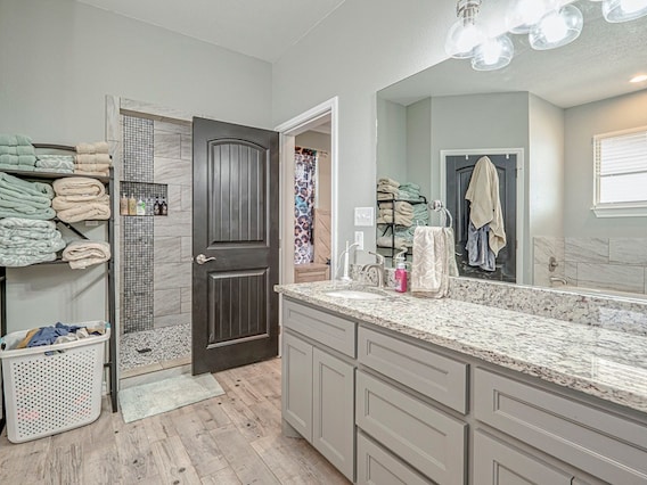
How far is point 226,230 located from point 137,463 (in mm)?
1694

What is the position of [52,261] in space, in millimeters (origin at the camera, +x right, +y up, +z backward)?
(-1634, -114, -1989)

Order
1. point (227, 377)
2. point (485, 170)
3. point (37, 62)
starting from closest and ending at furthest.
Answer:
point (485, 170)
point (37, 62)
point (227, 377)

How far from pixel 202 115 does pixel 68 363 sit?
6.82 feet

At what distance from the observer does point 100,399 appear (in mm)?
2139

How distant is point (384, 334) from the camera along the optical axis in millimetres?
1329

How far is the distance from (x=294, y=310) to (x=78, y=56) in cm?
233

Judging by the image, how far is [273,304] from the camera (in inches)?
124

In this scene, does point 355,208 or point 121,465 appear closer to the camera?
point 121,465

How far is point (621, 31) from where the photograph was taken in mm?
1271

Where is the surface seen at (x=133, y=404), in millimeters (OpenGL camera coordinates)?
(-1321, -1129, -2318)

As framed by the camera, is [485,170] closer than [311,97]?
Yes

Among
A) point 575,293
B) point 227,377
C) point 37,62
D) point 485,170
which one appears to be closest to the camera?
point 575,293

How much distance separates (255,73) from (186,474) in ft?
10.3

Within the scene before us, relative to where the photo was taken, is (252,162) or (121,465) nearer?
(121,465)

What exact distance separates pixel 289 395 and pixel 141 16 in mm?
2888

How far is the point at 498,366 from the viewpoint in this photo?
98 cm

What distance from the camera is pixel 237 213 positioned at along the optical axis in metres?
2.93

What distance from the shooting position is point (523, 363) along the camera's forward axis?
90 cm

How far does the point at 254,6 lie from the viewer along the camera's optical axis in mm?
2424

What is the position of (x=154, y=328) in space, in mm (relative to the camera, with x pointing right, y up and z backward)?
(-2030, -1030, -4003)

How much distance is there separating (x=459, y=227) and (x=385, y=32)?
1.30 meters

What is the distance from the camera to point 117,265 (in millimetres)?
2395
